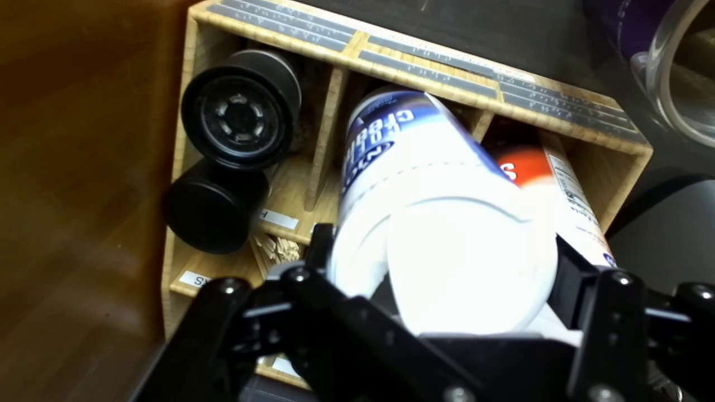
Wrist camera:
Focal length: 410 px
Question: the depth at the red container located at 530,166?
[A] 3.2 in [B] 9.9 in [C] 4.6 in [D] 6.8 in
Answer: [B] 9.9 in

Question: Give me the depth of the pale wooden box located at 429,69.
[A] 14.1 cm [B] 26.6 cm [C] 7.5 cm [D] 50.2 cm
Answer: [B] 26.6 cm

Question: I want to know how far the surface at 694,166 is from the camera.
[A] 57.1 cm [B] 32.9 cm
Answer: [B] 32.9 cm

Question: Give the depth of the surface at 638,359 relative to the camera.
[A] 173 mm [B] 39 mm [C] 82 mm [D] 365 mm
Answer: [C] 82 mm

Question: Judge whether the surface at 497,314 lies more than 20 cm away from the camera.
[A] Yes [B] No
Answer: [B] No

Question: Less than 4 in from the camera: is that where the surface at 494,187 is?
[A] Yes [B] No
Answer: [B] No

